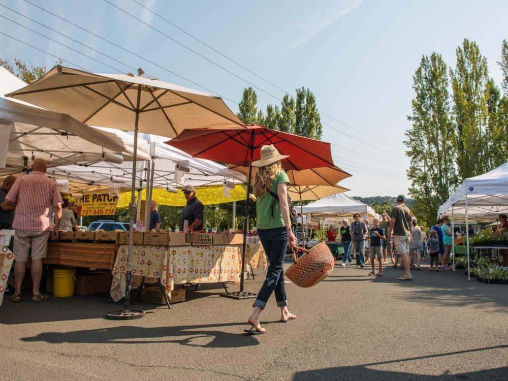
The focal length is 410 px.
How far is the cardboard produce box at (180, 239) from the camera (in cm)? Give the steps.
Edge pixels: (168, 243), (189, 243)
Actual span ≈ 30.0 cm
Span in pixels = 189 − 168 = 21 px
Distance from the camera = focal length × actual span ÷ span in pixels = 410 × 30.0 ÷ 21 = 585.7 cm
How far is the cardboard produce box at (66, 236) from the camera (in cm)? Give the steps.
Edge pixels: (58, 236), (74, 236)
Actual span ≈ 26.4 cm
Span in pixels = 74 − 58 = 16 px
Distance from the camera = focal length × actual span ÷ span in pixels = 410 × 26.4 ÷ 16 = 676.5 cm
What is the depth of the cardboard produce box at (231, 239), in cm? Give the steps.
Edge pixels: (224, 239), (243, 238)
Actual span ≈ 32.2 cm
Span in pixels = √((243 − 224)² + (239 − 238)²) = 19 px
Distance from the camera = focal length × actual span ÷ span in pixels = 410 × 32.2 ÷ 19 = 694.8 cm
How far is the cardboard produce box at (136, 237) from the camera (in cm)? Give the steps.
Edge pixels: (118, 237), (143, 237)
Actual span ≈ 36.4 cm
Span in pixels = 143 − 118 = 25 px
Distance from the camera = focal length × actual span ÷ span in pixels = 410 × 36.4 ÷ 25 = 597.0 cm
